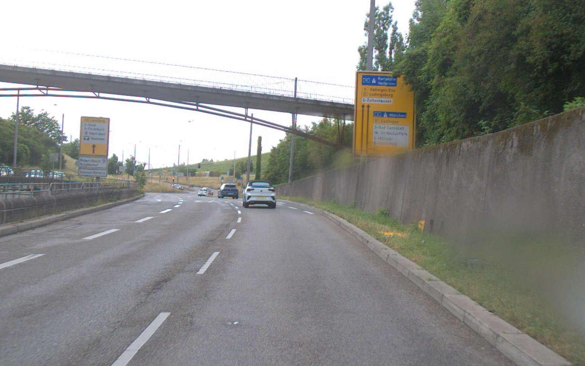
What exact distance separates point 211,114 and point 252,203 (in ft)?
40.9

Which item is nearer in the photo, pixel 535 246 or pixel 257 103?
pixel 535 246

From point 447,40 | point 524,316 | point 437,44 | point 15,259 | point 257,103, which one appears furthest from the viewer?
point 257,103

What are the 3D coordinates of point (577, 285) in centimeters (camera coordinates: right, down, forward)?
(339, 116, 733)

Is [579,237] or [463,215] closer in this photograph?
[579,237]

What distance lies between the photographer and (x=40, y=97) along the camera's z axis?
1710 inches

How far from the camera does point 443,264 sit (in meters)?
9.74

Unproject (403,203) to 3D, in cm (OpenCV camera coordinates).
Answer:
(339, 58, 1891)

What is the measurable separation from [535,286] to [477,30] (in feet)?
28.4

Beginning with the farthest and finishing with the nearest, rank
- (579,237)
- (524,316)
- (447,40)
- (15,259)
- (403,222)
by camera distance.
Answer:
1. (447,40)
2. (403,222)
3. (15,259)
4. (579,237)
5. (524,316)

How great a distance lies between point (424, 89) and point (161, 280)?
1868 centimetres

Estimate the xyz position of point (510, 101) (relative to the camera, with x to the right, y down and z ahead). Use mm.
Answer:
(5659, -2020, 15993)

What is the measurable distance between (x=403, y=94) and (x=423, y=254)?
17.3 meters

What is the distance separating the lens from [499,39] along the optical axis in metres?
13.1

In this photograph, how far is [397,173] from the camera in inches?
813

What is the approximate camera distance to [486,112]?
18492 millimetres

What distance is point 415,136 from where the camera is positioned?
27318 mm

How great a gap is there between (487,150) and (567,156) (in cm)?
349

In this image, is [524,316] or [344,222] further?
[344,222]

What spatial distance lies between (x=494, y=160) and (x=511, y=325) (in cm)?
557

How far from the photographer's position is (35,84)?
42.9 meters

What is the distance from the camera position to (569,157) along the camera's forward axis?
8.26 m

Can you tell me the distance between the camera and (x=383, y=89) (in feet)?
90.0
